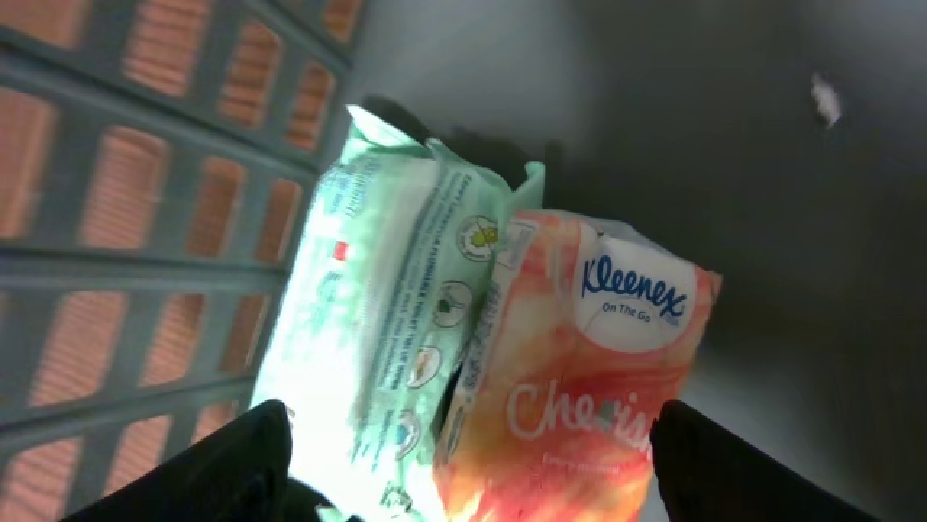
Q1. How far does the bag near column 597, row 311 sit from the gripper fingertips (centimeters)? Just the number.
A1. 3.7

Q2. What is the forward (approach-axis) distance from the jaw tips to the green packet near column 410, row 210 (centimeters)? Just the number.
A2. 4.8

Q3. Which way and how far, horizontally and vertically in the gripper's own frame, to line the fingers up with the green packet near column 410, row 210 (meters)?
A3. left: 0.014 / up: 0.029

